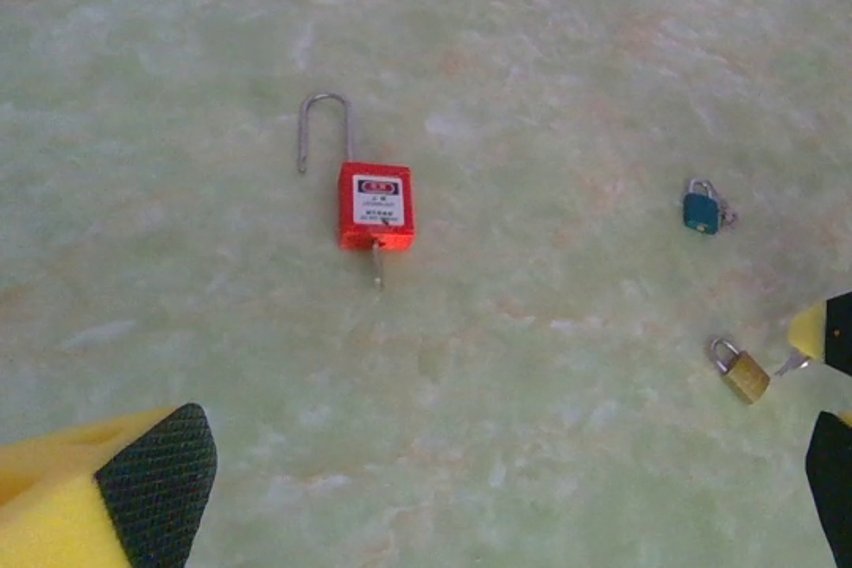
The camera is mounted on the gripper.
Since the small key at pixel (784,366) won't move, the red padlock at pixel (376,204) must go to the right in the image to meet it.
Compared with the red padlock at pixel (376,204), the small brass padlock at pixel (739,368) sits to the right in the photo.
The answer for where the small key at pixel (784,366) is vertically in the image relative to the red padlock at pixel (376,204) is down.
